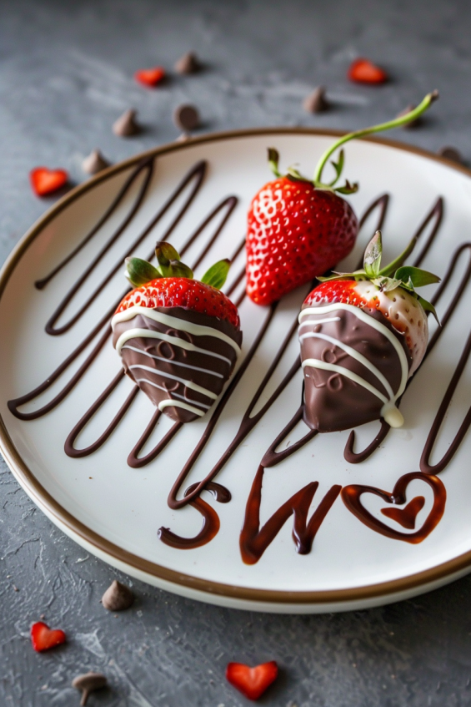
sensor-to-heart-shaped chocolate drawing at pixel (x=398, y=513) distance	310 millimeters
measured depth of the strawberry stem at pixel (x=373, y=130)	349 millimeters
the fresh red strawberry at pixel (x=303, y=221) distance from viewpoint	347 millimeters
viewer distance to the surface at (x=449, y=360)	346 millimeters
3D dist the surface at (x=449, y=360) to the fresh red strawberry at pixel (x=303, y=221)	68 millimeters
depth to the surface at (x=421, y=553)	302 millimeters
